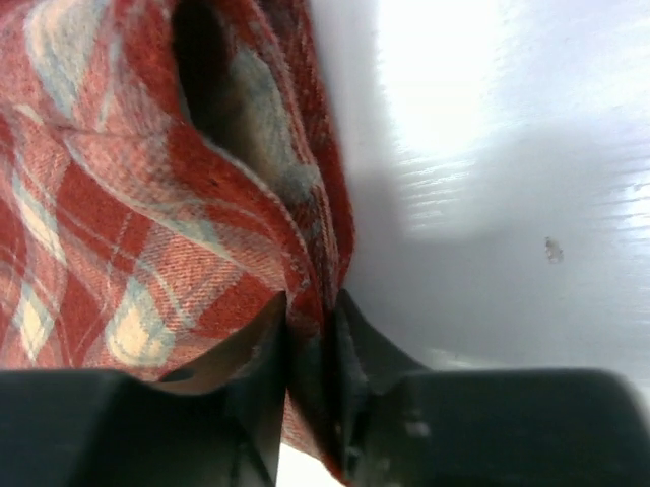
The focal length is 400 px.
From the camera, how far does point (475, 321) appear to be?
0.402 feet

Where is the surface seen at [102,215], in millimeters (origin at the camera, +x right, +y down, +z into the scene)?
(-97, -13, 171)

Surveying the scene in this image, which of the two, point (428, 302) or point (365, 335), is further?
point (428, 302)

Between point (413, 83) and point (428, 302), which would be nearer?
point (413, 83)

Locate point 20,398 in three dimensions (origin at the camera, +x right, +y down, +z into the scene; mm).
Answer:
(-25, 13, 33)

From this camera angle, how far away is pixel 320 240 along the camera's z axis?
122mm

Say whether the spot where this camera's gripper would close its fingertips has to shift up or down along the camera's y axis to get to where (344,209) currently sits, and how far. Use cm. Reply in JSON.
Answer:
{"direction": "up", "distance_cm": 3.1}

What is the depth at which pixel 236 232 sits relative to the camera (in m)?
0.137

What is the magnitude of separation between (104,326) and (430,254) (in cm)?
15.7

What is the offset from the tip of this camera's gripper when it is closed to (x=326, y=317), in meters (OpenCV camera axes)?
(0.005, 0.002, -0.027)

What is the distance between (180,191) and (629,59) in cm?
12.5

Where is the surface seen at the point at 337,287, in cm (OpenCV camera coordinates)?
(0.3, 1.3, 13.2)

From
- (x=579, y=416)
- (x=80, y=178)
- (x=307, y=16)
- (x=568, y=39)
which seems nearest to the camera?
(x=579, y=416)

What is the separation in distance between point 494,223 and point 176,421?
9.2cm

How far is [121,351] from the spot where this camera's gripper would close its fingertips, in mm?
101

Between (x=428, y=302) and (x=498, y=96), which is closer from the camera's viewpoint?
(x=498, y=96)

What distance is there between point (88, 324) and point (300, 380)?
0.132 meters

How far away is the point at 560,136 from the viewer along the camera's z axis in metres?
0.091

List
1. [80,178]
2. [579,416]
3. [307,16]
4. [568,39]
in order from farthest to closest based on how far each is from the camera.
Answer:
1. [80,178]
2. [307,16]
3. [568,39]
4. [579,416]

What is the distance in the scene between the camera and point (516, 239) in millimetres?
106

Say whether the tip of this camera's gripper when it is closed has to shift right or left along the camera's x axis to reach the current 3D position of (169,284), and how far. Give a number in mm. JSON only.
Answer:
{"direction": "left", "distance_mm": 58}

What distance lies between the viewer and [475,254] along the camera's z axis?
11.4 centimetres

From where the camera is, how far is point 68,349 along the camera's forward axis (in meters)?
0.207

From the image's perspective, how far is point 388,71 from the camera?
10.5 centimetres

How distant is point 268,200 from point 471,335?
0.248ft

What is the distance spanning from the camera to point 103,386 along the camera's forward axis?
0.109ft

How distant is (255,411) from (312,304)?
52 mm
